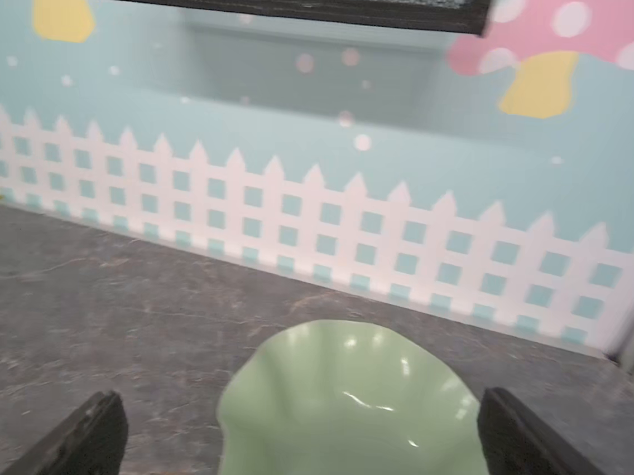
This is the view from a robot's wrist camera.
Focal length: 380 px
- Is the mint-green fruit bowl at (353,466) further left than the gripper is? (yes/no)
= No
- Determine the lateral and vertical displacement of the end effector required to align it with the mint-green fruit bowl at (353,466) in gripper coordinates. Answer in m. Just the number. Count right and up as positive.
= 0.048, -0.256
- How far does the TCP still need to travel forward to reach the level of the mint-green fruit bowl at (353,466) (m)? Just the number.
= 0.135
